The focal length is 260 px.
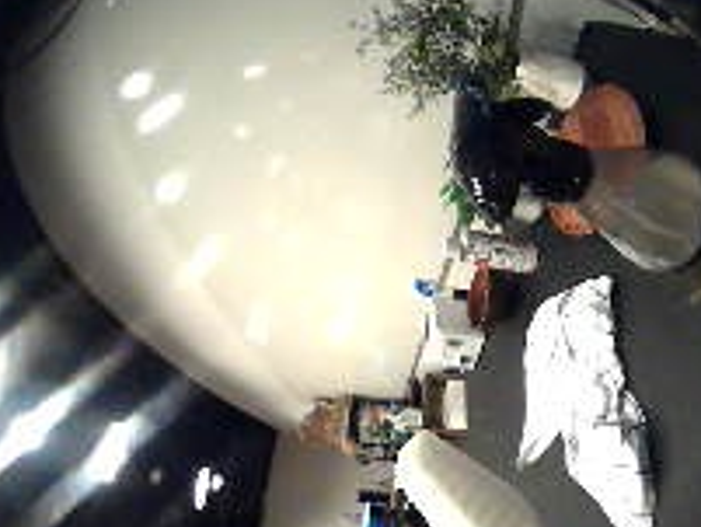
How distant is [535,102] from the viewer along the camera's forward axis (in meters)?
0.116

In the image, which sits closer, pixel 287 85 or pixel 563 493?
pixel 563 493

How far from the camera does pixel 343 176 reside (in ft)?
2.818

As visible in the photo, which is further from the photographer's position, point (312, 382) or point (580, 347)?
point (312, 382)

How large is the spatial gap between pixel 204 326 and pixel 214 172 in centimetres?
174.3

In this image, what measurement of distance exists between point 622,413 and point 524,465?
0.312 meters

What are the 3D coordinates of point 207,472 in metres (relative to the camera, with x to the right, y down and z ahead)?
(-2.329, 2.914, 3.002)

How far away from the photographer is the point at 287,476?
4708 mm

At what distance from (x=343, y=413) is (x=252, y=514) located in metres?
4.557

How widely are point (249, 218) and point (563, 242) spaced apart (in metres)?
1.052

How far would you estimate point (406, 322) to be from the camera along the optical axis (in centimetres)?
135.2

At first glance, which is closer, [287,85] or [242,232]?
[287,85]

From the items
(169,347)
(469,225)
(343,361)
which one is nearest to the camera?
(469,225)

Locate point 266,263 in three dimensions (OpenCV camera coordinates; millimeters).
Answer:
(-390, -7, 1249)

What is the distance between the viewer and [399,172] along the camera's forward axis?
31.61 inches

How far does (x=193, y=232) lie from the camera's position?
118.7 cm

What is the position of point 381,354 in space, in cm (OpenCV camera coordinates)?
(19.3, 59.0, 166.2)

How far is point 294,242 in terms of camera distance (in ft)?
3.673

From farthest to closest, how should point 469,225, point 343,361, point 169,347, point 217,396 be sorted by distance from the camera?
point 217,396 → point 169,347 → point 343,361 → point 469,225

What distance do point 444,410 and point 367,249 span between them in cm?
113.3

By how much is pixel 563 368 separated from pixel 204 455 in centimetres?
510.3

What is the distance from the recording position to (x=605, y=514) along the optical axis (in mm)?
131

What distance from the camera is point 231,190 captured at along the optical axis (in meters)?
0.992
